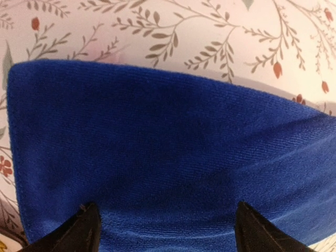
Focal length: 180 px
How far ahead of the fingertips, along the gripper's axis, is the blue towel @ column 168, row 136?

1.6 centimeters.

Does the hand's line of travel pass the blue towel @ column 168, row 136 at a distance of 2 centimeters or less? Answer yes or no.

No.

